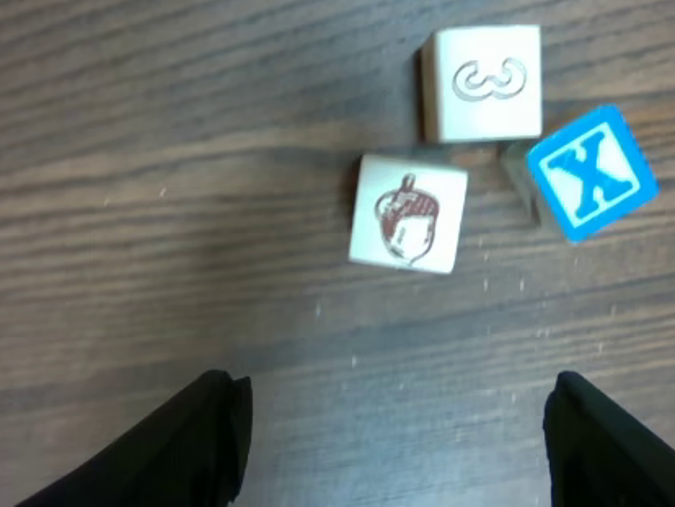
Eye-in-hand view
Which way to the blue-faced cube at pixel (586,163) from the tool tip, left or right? right
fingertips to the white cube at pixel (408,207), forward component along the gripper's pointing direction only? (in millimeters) 64 mm
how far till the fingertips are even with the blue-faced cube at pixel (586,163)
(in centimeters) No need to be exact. 7 cm
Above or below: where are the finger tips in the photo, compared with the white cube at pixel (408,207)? below
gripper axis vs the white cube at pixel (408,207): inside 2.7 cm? yes
